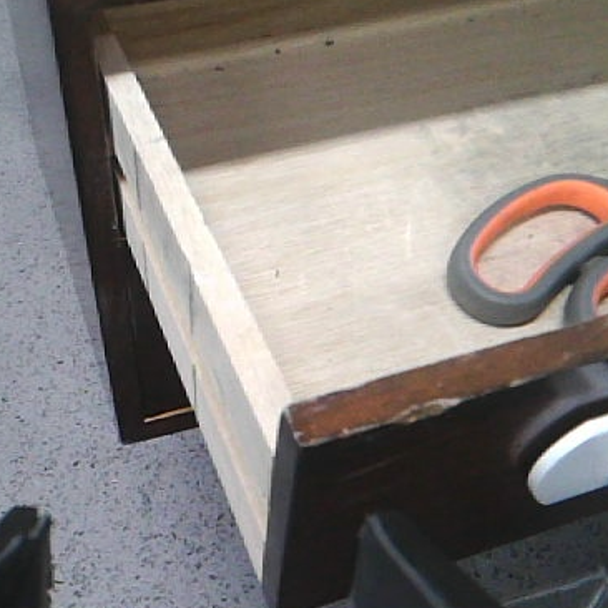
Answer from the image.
Which side of the pulled-out drawer at (404, 432) are the gripper jaws on in the image, right or left?
=> left
Say the robot moves its gripper 2 cm forward in the direction it's pointing. Would the fingertips end up short of where they'd be level with the pulled-out drawer at (404, 432)?
=> yes
